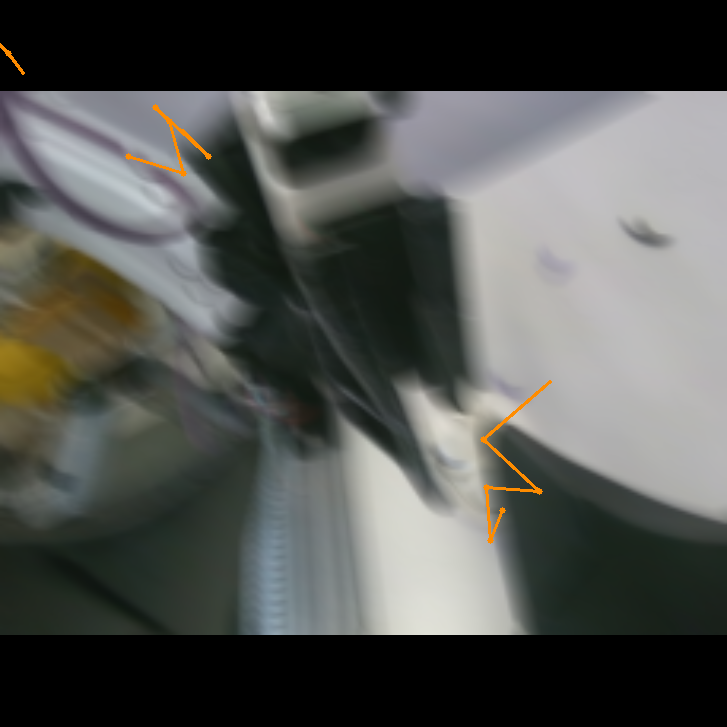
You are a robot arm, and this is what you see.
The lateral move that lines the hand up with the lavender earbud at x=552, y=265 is 18.7 cm to the right.
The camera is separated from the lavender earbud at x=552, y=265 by 51.3 cm.
